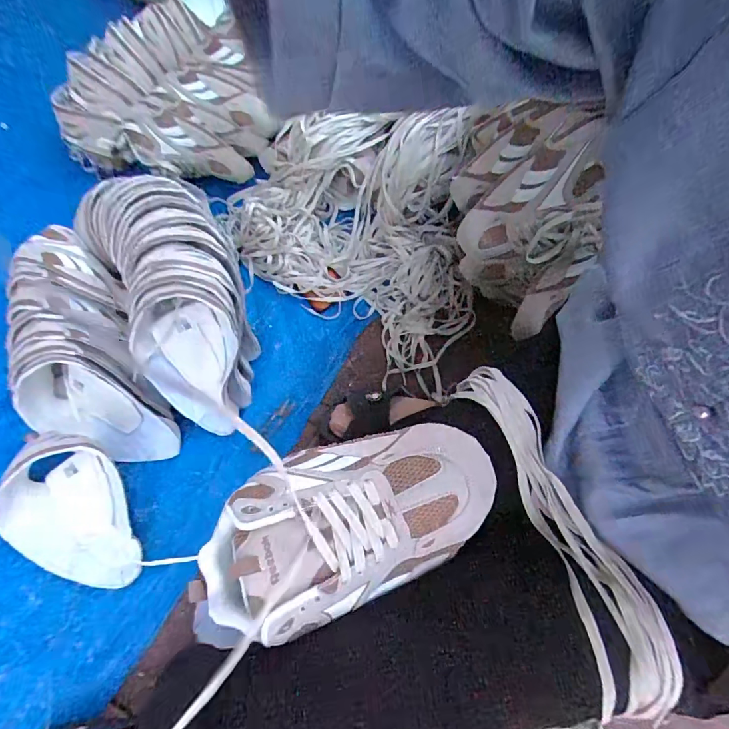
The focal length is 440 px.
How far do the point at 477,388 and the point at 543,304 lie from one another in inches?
10.84

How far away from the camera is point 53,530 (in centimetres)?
64.3

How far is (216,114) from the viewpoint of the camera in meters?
0.806

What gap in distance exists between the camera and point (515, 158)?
0.551 m

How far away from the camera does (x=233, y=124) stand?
32.33 inches

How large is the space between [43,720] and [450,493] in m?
0.652

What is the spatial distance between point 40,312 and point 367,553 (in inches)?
24.18

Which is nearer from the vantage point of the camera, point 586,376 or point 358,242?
point 586,376

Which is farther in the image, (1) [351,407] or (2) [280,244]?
(2) [280,244]

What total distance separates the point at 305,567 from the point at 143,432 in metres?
0.481

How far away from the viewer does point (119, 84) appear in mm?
820

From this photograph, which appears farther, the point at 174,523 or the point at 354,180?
the point at 354,180

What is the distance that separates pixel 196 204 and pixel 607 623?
29.47 inches

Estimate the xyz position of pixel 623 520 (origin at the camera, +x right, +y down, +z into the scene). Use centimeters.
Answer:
(19.5, 11.7, 33.1)

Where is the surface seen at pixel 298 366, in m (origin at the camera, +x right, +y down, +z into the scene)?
(-0.117, 0.003, 0.779)

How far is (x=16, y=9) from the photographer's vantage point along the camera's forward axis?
0.812m

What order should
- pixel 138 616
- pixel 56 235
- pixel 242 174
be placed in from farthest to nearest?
pixel 242 174, pixel 56 235, pixel 138 616

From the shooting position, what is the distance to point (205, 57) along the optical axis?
2.594 feet

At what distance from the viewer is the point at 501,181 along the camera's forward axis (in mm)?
560

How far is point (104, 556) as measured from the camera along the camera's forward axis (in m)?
0.638

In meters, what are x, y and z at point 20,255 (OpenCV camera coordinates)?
(-0.540, -0.171, 0.691)

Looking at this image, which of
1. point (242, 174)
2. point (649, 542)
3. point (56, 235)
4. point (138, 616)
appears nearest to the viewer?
point (649, 542)

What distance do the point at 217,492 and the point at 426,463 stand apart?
0.466 metres
